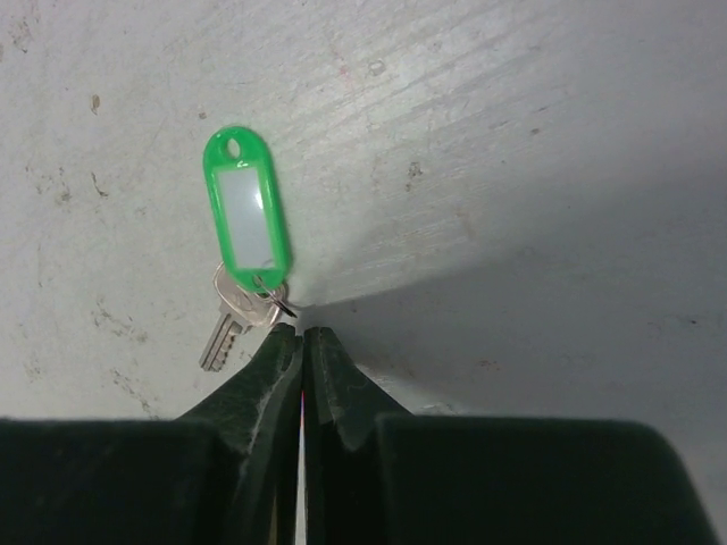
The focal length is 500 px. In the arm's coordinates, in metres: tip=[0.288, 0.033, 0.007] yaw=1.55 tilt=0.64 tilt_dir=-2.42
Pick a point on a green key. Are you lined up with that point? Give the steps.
Green key: pixel (236, 161)
Going straight down, the gripper lands at: (308, 325)
Gap right in the image ~ -0.022 m
Gap up in the image ~ 0.049 m
Image right, in the arm's axes = (cos(yaw), sin(yaw)) = (cos(1.55), sin(1.55)) = (0.021, 1.000)
Image up, in the arm's axes = (-sin(yaw), cos(yaw)) = (-1.000, 0.021)
Move = gap right * image right + gap up * image up = -0.022 * (0.021, 1.000) + 0.049 * (-1.000, 0.021) = (-0.049, -0.021) m
Target = tip + move = (0.288, 0.033) + (-0.049, -0.021) = (0.239, 0.012) m
Length of the move = sqrt((-0.049)**2 + (-0.021)**2) = 0.053 m
Lined up (within 0.02 m)? 0.053 >= 0.02, so no
